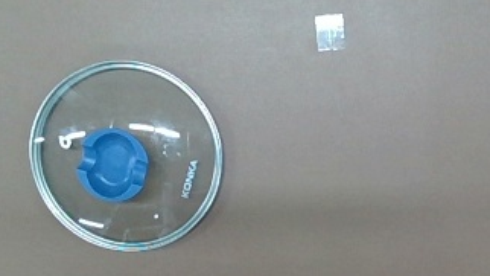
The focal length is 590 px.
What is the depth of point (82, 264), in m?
0.561
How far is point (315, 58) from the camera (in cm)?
52.6
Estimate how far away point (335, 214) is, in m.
0.558
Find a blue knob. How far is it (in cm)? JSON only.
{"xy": [113, 165], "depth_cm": 49.6}
